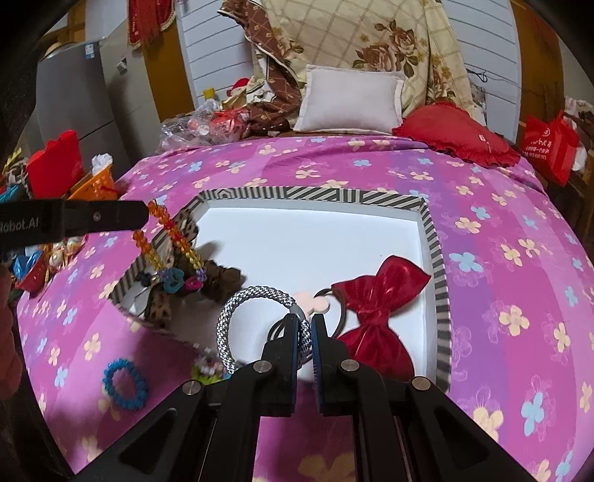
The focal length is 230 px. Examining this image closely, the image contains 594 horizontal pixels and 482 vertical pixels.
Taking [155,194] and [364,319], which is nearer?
[364,319]

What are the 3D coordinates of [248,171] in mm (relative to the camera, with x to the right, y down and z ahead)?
(-101, -185, 427)

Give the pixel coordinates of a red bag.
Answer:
(550, 145)

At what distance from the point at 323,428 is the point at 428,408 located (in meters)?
0.106

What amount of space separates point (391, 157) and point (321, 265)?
0.365 m

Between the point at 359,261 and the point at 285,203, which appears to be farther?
the point at 285,203

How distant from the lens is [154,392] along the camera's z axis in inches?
6.06

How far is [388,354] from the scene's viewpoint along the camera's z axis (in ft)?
0.473

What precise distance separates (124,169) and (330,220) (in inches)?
60.81

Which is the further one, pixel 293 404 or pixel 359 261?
pixel 359 261

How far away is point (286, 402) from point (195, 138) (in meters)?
1.094

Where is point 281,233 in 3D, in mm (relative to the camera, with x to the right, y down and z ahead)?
(-22, -37, 281)

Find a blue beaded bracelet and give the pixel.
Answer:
(124,382)

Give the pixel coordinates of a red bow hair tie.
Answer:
(375, 297)

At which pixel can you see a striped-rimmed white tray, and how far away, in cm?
(431, 230), 20.8 cm

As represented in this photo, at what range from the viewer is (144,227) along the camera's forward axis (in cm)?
36.3

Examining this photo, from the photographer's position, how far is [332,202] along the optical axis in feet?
0.949

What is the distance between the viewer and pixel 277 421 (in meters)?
0.137

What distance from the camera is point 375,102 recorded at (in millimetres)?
665

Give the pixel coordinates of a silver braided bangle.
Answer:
(241,315)

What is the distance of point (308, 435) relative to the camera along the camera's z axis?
127 mm

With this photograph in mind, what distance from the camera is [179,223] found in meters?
0.222

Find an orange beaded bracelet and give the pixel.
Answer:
[175,237]
